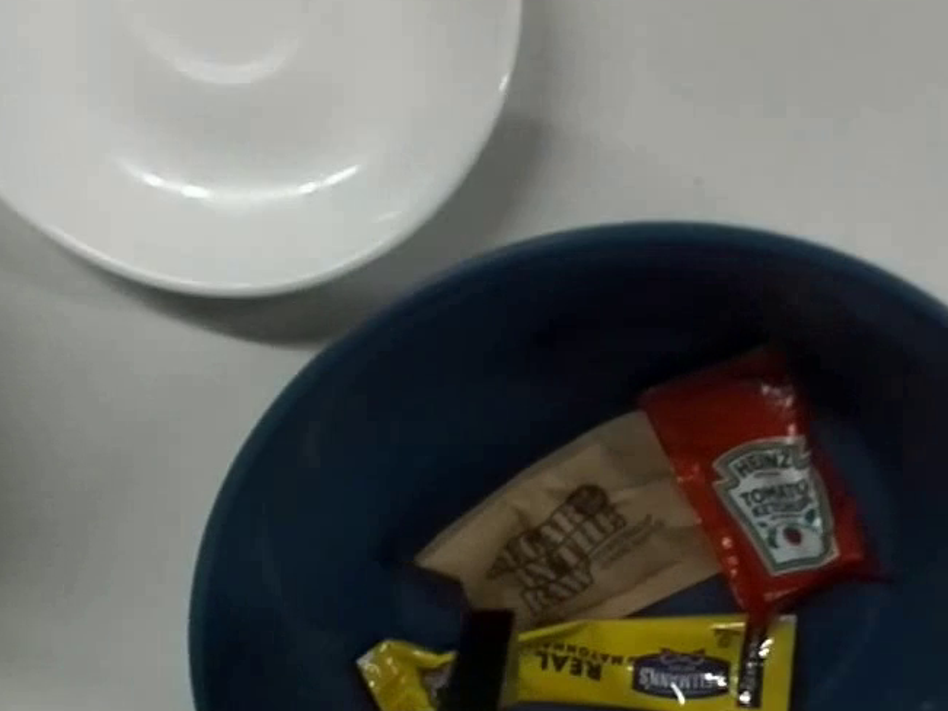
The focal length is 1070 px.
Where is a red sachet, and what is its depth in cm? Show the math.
Pixel: (765, 493)
Edges: (706, 370), (813, 589)
Span in the image = √((813 - 706)² + (589 - 370)²) = 244 px
True span ≈ 5.7 cm
Distance = focal length × true span / span in the image = 1070 × 5.7 / 244 = 25.0 cm
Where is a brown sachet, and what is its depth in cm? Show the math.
Pixel: (577, 548)
Edges: (468, 596), (679, 488)
Span in the image = √((679 - 468)² + (596 - 488)²) = 237 px
True span ≈ 5.4 cm
Distance = focal length × true span / span in the image = 1070 × 5.4 / 237 = 24.4 cm
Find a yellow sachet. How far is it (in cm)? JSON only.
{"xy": [674, 665], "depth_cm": 24.9}
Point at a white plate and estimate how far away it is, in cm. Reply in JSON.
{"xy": [227, 126], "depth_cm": 22.1}
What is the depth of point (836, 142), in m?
0.23
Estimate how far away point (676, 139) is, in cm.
23.1
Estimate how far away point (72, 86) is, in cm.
21.7
